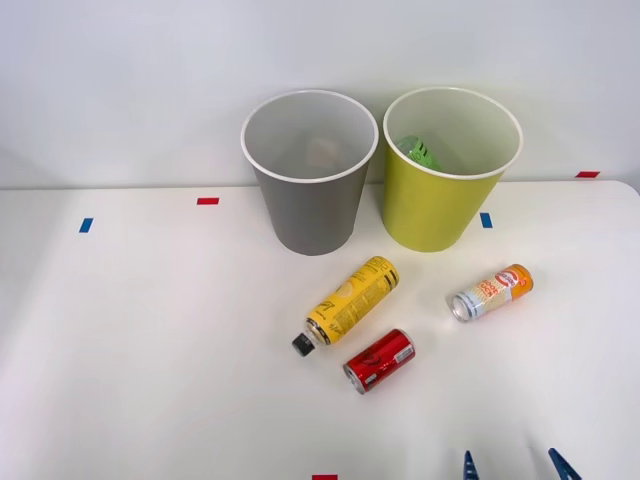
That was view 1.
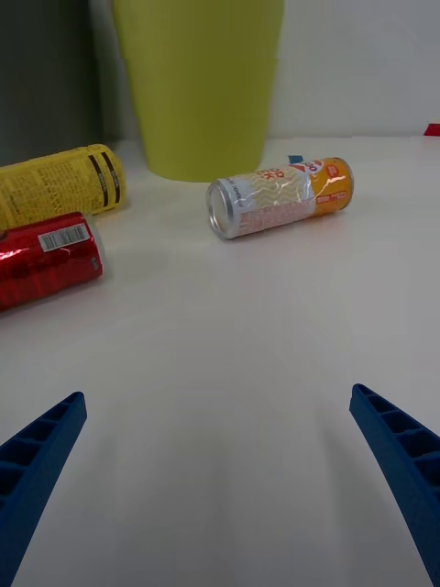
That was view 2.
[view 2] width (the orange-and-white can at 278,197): 5.2 centimeters.
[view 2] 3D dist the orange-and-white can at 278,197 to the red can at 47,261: 19.2 centimeters.
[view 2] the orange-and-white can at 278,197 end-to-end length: 13.9 centimeters.
